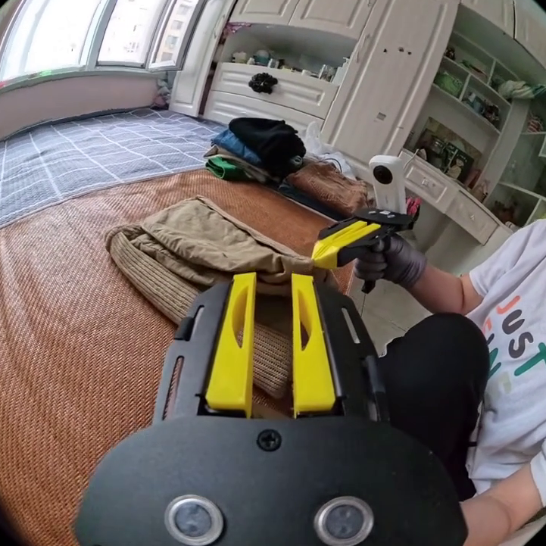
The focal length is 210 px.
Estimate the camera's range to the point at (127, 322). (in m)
Around 0.424 m.
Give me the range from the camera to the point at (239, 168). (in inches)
Estimated at 51.5 in.
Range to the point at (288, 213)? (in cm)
Roughly 119.4 cm.
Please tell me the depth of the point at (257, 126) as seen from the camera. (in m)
That's 1.228 m.
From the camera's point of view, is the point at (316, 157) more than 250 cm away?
no
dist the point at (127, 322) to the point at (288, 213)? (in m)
That's roughly 0.993 m.
